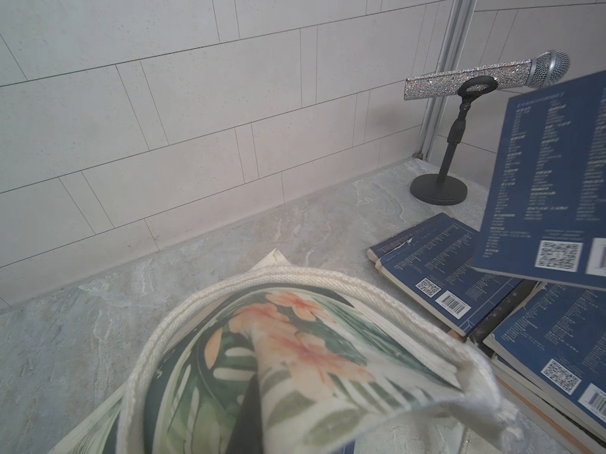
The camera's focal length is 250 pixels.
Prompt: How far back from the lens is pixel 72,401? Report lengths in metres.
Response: 0.301m

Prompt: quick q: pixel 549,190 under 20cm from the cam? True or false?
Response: false

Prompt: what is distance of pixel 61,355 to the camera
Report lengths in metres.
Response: 0.350m

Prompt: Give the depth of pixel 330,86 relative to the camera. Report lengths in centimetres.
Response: 57.8cm

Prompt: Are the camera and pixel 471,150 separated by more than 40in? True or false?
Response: false

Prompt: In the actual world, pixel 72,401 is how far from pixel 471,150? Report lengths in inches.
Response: 37.6in

